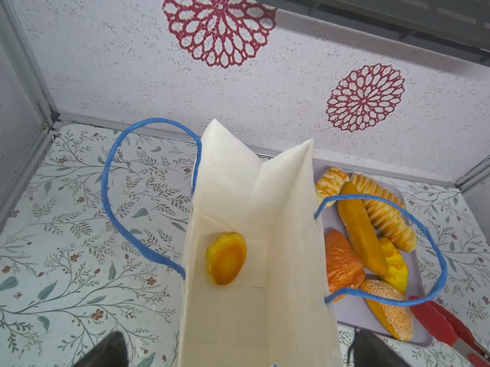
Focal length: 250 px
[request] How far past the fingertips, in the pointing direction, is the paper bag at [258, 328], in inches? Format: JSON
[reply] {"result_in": 9.3}
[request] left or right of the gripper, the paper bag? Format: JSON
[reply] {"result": "right"}
